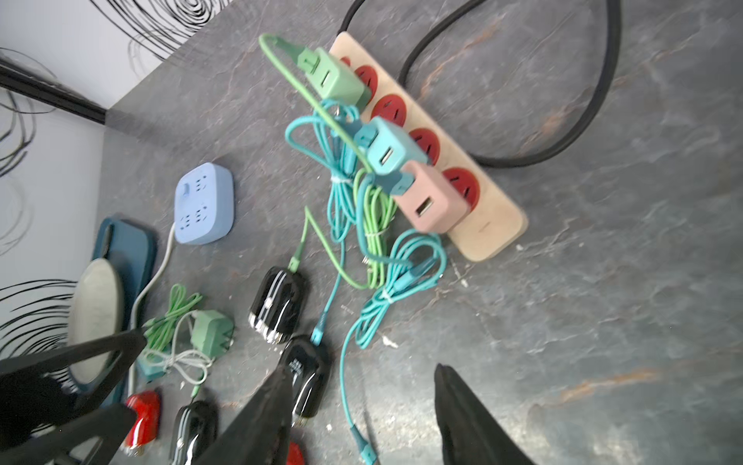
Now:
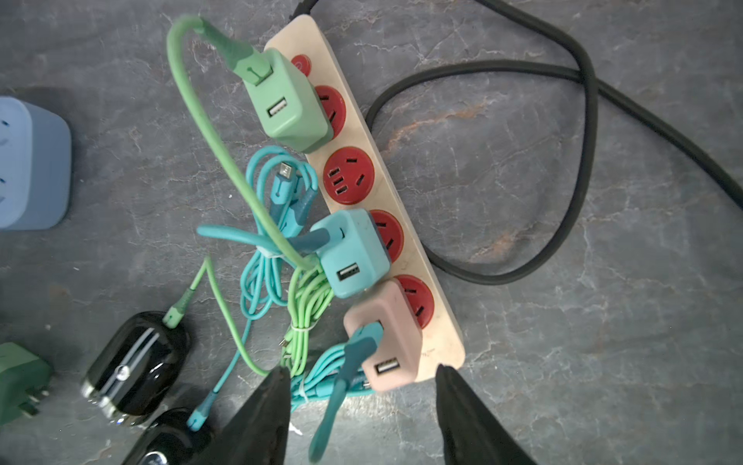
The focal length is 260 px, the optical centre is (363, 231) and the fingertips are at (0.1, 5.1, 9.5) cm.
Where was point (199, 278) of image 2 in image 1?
[305, 231]
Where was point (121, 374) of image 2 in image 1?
[268, 304]
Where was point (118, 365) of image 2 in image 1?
[265, 298]
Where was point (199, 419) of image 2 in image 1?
[317, 335]
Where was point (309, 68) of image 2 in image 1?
[349, 62]
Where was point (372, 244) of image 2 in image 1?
[403, 134]
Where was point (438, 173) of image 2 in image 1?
[469, 93]
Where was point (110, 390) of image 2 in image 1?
[263, 316]
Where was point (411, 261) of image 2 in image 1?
[450, 156]
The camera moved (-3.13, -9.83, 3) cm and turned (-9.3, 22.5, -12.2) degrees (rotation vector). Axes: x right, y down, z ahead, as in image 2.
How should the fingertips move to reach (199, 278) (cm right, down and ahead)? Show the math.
Same point in image 1: (305, 231)
Lens distortion: small
With the camera's turn undone = (305, 231) rotated by (9.3, -22.5, 12.2) degrees = (185, 156)
Shift in y = 156 − 278 = -122 px
Pixels from centre = 156 − 231 = -75 px
Depth = (focal length × move down − pixels from centre × move ahead) / shift = (260 × (-9.83) − (-75) × 3) / (-122) = (-2555.8 − (-225)) / (-122) = -2330.8 / (-122) = 19.1 cm
Right of the camera ≈ -12.0 cm
Down from the camera ≈ 3.3 cm
Offset = (right, down, depth) − fingertips = (-12.0, 3.3, 19.1) − (0.1, 5.1, 9.5) = (-12.1, -1.8, 9.6) cm
Would the fingertips close on that exact spot? no
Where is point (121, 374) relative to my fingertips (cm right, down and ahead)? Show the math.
Same point in image 1: (268, 304)
Lens distortion: small
With the camera's turn undone = (268, 304) rotated by (9.3, -22.5, 12.2) degrees = (117, 234)
Shift in y = 234 − 374 = -140 px
Pixels from centre = 234 − 231 = 3 px
Depth = (focal length × move down − pixels from centre × move ahead) / shift = (260 × (-9.83) − 3 × 3) / (-140) = (-2555.8 − 9) / (-140) = -2564.8 / (-140) = 18.3 cm
Right of the camera ≈ -17.0 cm
Down from the camera ≈ 9.4 cm
Offset = (right, down, depth) − fingertips = (-17.0, 9.4, 18.3) − (0.1, 5.1, 9.5) = (-17.1, 4.3, 8.8) cm
Would the fingertips close on that exact spot? no
